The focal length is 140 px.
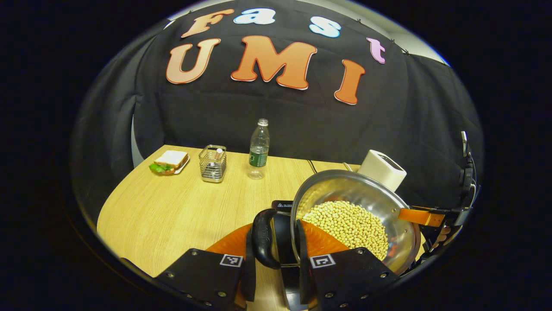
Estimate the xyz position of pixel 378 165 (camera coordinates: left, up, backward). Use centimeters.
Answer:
(-42.0, -3.7, -45.0)

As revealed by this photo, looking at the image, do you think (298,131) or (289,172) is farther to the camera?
(298,131)

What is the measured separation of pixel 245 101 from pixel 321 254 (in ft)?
2.219

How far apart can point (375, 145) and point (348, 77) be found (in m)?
0.540

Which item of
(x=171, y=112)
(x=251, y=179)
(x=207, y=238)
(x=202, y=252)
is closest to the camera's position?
(x=202, y=252)

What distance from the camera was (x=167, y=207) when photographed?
0.267m

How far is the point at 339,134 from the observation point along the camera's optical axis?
0.715 meters

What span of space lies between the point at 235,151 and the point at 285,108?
37.3cm

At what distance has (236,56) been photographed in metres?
0.464

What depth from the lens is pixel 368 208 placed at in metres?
0.233

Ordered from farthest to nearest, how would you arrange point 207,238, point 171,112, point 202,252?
1. point 171,112
2. point 207,238
3. point 202,252

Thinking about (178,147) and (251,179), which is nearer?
(251,179)

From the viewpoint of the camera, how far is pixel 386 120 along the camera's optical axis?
661 mm

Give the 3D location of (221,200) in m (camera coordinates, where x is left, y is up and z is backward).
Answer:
(0.157, -0.141, -0.356)

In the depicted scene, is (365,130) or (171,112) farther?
(365,130)

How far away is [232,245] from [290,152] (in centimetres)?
69.1

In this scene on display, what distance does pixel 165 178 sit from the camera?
0.364m

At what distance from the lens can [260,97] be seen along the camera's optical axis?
1.959ft

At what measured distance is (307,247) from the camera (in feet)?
0.270

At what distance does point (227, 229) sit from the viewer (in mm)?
270

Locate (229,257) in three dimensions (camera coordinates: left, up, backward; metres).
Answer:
(0.031, -0.076, -0.064)

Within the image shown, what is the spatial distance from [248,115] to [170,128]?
495 millimetres

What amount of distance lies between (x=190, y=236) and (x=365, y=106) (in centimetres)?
96.6
